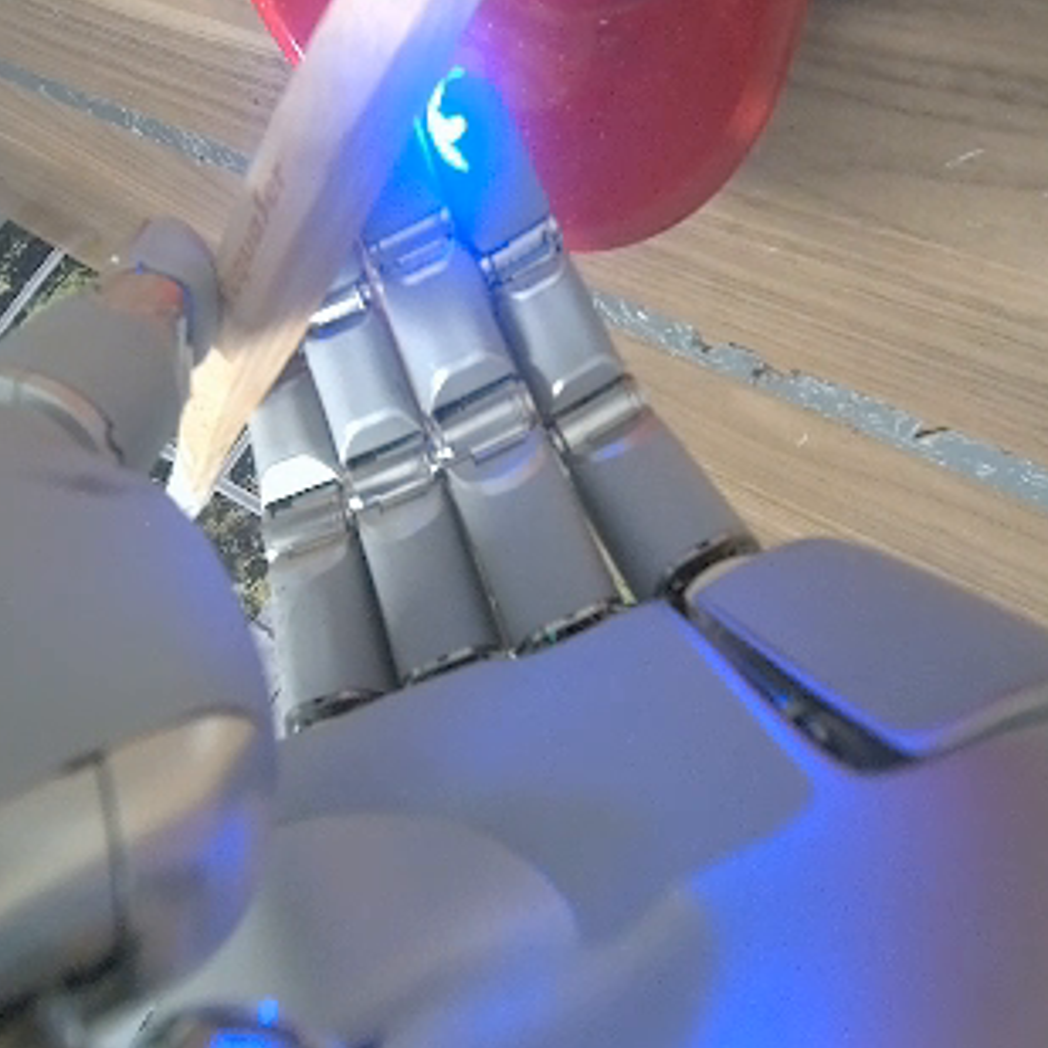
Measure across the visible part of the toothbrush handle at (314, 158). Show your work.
Physical span ≈ 1.8 cm
Edges: (267, 133), (378, 192)
Span in the image = √((378 − 267)² + (192 − 133)²) = 126 px
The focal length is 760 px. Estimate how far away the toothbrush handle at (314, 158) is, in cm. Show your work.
Depth = focal length × physical span ÷ span in the image = 760 × 1.8 ÷ 126 = 10.9 cm
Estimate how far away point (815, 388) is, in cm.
28.2
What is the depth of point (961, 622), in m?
0.070
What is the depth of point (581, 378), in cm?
11.6
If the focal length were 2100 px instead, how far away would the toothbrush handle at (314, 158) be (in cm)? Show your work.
Depth = focal length × physical span ÷ span in the image = 2100 × 1.8 ÷ 126 = 30.0 cm
